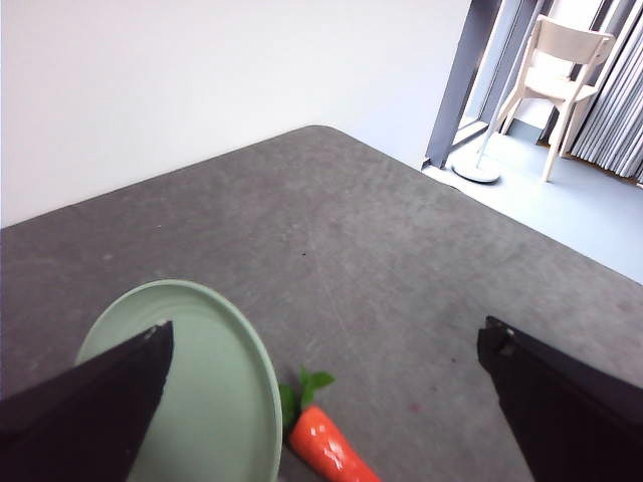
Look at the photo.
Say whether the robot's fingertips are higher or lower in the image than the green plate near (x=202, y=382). higher
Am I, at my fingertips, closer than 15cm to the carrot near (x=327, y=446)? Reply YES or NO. NO
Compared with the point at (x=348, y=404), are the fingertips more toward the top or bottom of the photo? top
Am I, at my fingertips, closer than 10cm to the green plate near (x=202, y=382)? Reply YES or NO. NO
